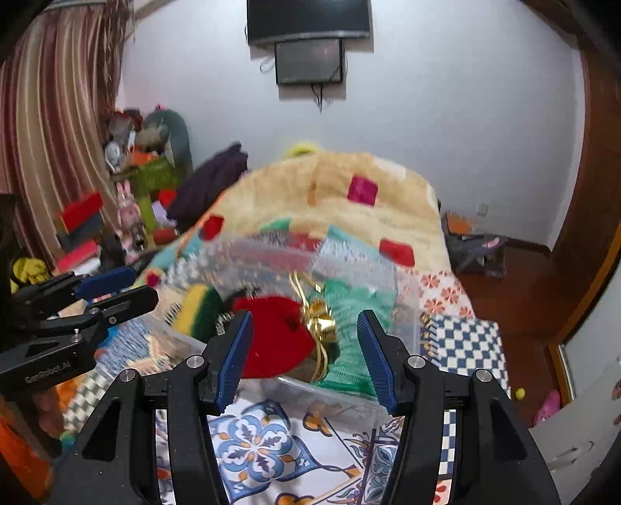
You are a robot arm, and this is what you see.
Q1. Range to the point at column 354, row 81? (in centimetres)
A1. 110.4 cm

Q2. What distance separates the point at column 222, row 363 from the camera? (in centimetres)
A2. 7.7 cm

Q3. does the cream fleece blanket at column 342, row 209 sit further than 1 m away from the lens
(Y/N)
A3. N

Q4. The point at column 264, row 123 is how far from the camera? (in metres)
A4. 1.383 m

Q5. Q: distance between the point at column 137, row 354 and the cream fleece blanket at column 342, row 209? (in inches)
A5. 22.0 in

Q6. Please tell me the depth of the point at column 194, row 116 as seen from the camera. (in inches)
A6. 55.8 in

